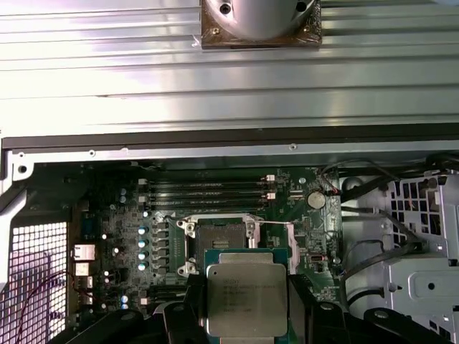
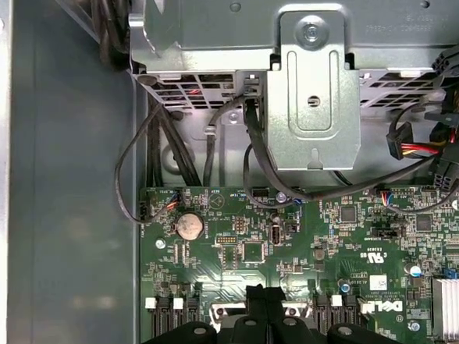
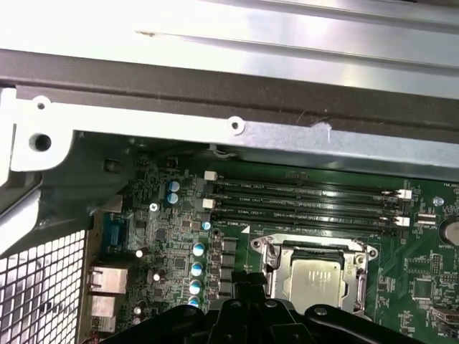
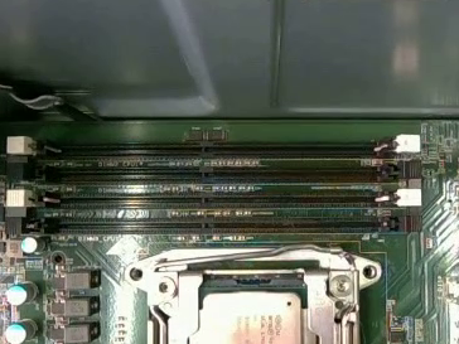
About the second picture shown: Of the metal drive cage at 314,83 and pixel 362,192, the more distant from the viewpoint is pixel 362,192.
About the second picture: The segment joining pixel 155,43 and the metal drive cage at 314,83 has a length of 3.3 in.
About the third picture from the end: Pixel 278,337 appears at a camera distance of 4.0 in.
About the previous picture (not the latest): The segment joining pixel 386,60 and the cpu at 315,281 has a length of 8.1 in.
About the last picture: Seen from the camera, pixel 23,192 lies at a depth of 7.5 in.
